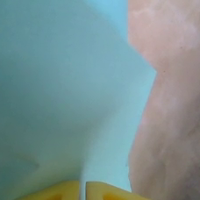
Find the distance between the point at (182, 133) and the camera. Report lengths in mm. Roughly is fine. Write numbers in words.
One hundred fifty-two millimetres.
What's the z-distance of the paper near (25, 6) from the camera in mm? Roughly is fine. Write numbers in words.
Seventy-five millimetres.
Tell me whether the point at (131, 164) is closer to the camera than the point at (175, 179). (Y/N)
Y.
